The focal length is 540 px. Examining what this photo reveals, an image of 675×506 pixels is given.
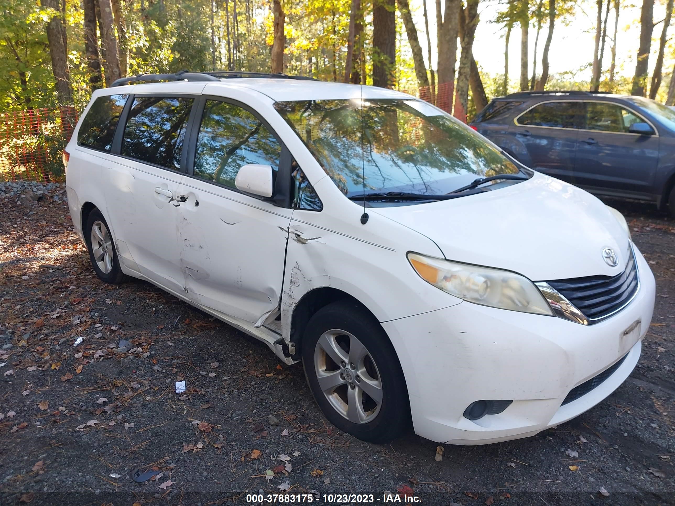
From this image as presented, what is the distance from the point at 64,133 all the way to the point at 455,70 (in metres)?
8.93

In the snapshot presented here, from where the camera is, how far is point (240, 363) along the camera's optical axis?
3.98 metres

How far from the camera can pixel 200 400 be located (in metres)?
3.54

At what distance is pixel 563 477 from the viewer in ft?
9.13

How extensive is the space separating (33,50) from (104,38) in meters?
8.02

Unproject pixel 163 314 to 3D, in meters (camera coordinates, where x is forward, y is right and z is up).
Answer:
(4.86, -1.56, -0.55)

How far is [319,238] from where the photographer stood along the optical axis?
3.01 m

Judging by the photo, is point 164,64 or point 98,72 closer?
point 98,72

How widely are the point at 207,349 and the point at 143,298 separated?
1350 millimetres

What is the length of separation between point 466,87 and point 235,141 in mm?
10071

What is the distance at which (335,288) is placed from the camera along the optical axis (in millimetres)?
2914

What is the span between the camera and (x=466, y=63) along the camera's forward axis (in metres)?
12.9

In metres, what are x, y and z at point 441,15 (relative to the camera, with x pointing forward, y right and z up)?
(17.53, 3.36, 7.65)

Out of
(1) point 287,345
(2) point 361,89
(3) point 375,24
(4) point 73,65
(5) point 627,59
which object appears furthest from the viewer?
(5) point 627,59

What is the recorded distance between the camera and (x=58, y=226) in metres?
8.36

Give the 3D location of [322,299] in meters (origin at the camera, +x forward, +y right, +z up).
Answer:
(3.19, -0.09, -0.27)

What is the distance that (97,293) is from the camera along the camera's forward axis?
537 centimetres

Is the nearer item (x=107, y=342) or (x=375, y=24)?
(x=107, y=342)

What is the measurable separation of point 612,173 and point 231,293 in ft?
21.6

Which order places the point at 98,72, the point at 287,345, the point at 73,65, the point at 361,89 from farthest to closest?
1. the point at 73,65
2. the point at 98,72
3. the point at 361,89
4. the point at 287,345

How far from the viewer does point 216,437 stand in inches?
124

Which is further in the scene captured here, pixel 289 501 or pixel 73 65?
pixel 73 65

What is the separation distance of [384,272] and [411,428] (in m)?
0.97
